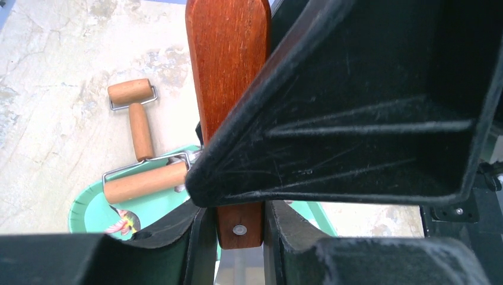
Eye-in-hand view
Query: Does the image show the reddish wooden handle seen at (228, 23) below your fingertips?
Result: No.
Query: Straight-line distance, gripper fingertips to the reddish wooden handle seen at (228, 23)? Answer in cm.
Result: 9.7 cm.
